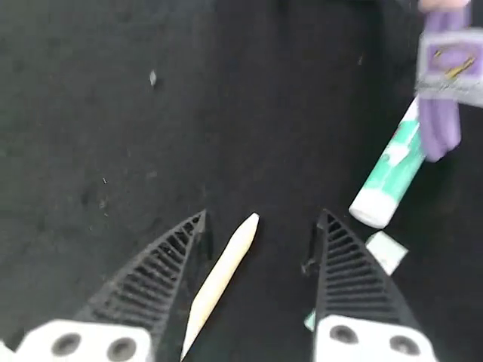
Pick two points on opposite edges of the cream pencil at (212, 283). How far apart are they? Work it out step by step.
Actual span ≈ 1.2 cm
Edge pixels: (205, 279), (224, 290)
Span in the image = √((224 - 205)² + (290 - 279)²) = 22 px
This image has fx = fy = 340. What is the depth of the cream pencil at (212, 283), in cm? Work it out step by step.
Distance = focal length · actual span / span in the image = 340 · 1.2 / 22 = 18.5 cm
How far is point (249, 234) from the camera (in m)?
0.191
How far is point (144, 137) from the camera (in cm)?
22.7
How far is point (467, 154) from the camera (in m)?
0.192
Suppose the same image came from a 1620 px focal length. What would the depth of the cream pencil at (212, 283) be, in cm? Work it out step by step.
Distance = focal length · actual span / span in the image = 1620 · 1.2 / 22 = 88.4 cm
